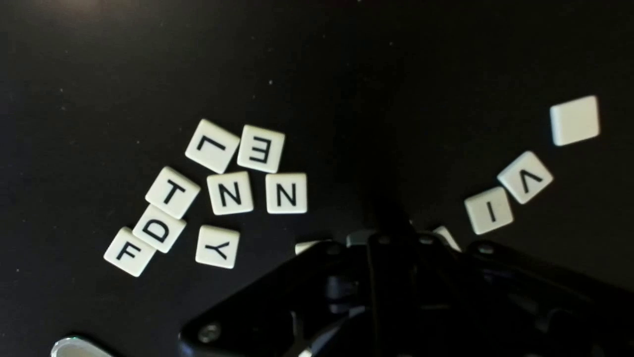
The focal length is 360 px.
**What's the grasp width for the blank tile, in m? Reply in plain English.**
I'd put it at 0.021 metres.

